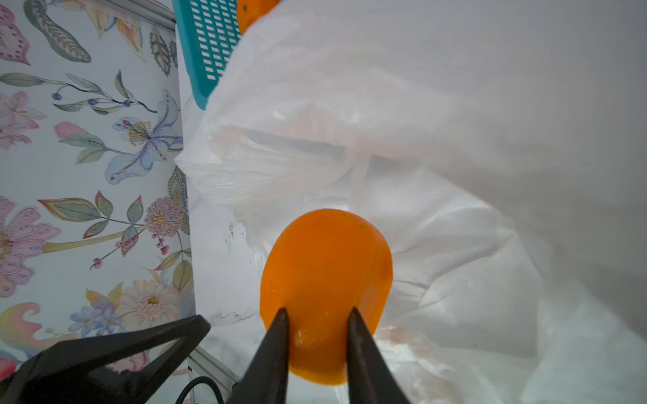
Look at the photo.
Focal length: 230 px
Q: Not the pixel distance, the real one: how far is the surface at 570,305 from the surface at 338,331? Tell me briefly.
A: About 18.7 centimetres.
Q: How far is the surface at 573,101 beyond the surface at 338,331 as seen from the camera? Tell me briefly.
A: Close to 7.1 centimetres.
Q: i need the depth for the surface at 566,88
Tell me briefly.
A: I'd say 15.4 centimetres.
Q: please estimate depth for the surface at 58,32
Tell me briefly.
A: Close to 42.6 centimetres.
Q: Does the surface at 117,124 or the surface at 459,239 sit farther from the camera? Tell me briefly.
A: It's the surface at 117,124.
